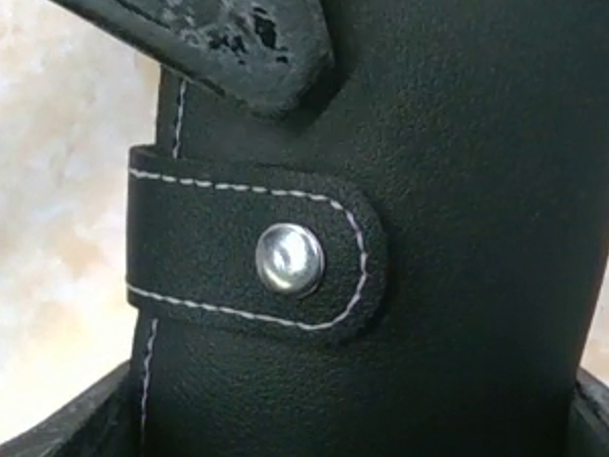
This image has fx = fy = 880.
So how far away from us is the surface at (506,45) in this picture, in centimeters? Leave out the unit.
10.5
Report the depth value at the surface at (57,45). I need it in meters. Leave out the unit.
0.414
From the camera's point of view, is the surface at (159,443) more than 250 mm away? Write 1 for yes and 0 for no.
0
